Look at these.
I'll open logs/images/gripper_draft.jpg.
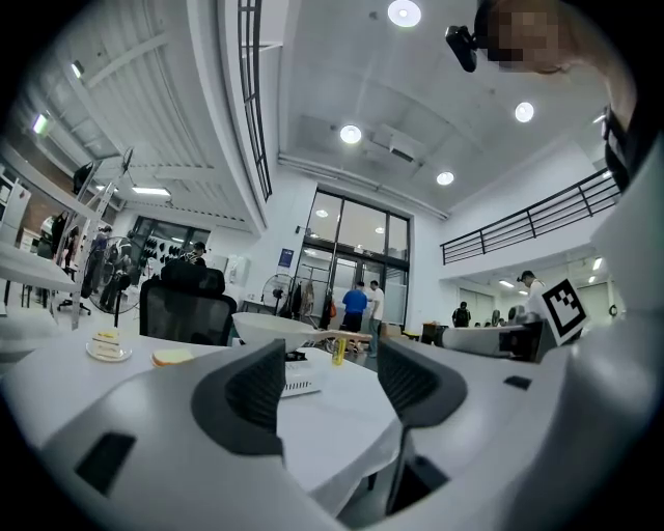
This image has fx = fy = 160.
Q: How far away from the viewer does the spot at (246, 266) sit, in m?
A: The spot at (246, 266) is at a depth of 3.19 metres.
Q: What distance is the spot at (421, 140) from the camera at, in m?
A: The depth at the spot at (421, 140) is 3.31 metres.
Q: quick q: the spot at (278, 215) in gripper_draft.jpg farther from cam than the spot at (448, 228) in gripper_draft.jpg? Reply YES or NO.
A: NO.
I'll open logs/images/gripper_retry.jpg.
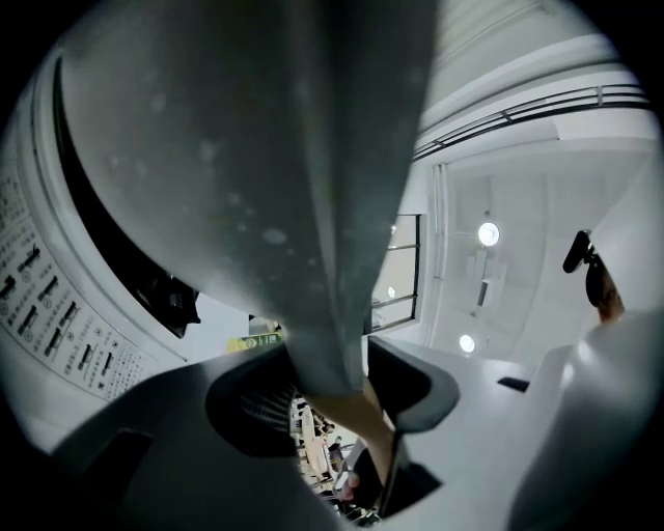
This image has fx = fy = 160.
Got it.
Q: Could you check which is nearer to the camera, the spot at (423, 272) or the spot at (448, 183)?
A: Of the spot at (448, 183) and the spot at (423, 272), the one nearer the lens is the spot at (448, 183).
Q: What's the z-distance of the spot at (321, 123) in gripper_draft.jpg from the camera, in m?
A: The depth at the spot at (321, 123) in gripper_draft.jpg is 3.44 metres.
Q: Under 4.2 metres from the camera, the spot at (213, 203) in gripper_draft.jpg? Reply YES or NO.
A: YES.
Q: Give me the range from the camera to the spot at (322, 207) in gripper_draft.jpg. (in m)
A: Looking through the camera, the spot at (322, 207) in gripper_draft.jpg is about 4.57 metres away.
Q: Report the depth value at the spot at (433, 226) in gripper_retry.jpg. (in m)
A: The depth of the spot at (433, 226) in gripper_retry.jpg is 3.81 metres.
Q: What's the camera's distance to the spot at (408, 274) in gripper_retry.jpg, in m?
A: The photo places the spot at (408, 274) in gripper_retry.jpg at a depth of 4.32 metres.
